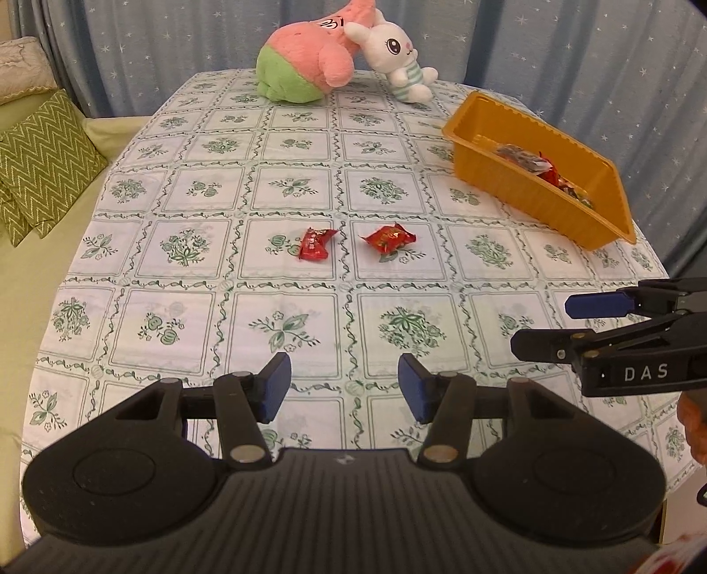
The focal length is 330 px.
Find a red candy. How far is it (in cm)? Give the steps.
Location: (313, 250)
Endpoints: (314, 260), (320, 230)
Size in pixels = sqrt((320 - 314)^2 + (260 - 230)^2) = 31 px
True size ≈ 2.7 cm
Depth = focal length * true size / size in pixels = 330 * 2.7 / 31 = 28.7 cm
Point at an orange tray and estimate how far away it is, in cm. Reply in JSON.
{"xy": [484, 124], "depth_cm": 45.1}
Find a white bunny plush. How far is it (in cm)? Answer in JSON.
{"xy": [389, 52], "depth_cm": 42.8}
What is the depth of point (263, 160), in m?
0.367
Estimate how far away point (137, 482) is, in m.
0.045
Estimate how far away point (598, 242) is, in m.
0.315
